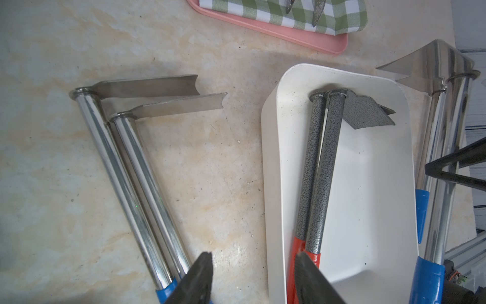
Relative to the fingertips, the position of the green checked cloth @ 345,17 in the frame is higher.
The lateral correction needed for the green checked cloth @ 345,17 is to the right.
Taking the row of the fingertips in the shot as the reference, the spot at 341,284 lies below it.
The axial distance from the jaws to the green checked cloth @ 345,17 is 13.5 inches.
